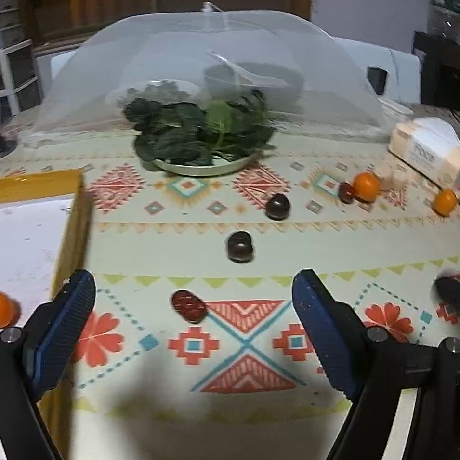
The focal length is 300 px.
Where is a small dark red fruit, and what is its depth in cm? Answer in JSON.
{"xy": [189, 306], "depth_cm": 21.6}
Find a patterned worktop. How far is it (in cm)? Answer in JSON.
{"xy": [245, 411], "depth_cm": 15.8}
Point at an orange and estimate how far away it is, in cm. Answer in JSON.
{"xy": [366, 186], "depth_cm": 31.2}
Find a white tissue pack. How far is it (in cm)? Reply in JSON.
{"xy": [428, 150], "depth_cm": 34.2}
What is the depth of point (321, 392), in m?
0.16
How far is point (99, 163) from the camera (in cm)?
42.2
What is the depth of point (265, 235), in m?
0.29
